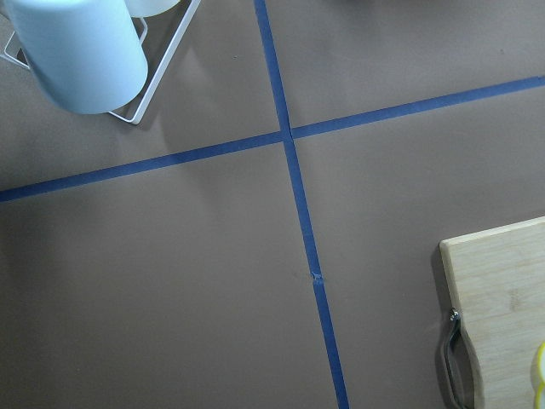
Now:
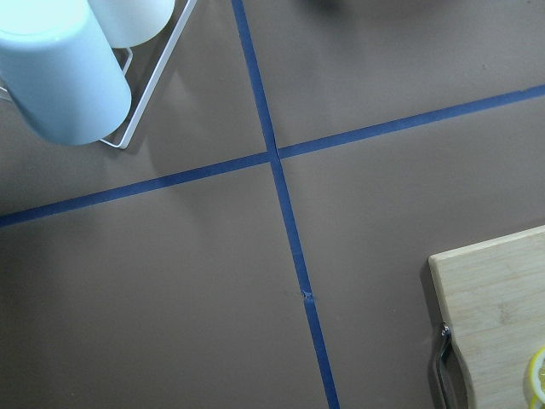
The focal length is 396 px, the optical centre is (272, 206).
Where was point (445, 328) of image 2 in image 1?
[455, 313]
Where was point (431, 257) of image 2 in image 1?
[443, 242]
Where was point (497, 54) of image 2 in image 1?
[516, 39]
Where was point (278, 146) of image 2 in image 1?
[292, 126]
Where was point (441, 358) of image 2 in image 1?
[449, 343]
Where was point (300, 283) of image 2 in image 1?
[309, 264]
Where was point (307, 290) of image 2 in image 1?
[317, 271]
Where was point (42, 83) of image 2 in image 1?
[60, 47]
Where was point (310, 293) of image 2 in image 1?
[319, 275]
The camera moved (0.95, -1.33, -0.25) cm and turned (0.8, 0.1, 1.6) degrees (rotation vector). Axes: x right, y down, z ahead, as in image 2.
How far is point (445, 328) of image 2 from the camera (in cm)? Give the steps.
In image 1: (455, 313)
Lens distortion: small
Corrected for the turn = (455, 313) rotated by (-0.8, -0.1, -1.6) degrees = (458, 314)
Disparity in y = 314 - 328 = -14 px
Pixels from centre = 314 - 206 = 108 px
Depth = (focal length * move down - pixels from centre * move ahead) / disparity = (396 * (-1.33) - 108 * (-0.25)) / (-14) = (-526.68 - (-27)) / (-14) = -499.68 / (-14) = 35.7 cm
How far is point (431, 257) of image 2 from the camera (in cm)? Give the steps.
In image 1: (443, 242)
Lens distortion: small
Corrected for the turn = (443, 242) rotated by (-0.8, -0.1, -1.6) degrees = (443, 243)
Disparity in y = 243 - 257 = -14 px
Pixels from centre = 243 - 206 = 37 px
Depth = (focal length * move down - pixels from centre * move ahead) / disparity = (396 * (-1.33) - 37 * (-0.25)) / (-14) = (-526.68 - (-9.25)) / (-14) = -517.43 / (-14) = 37.0 cm
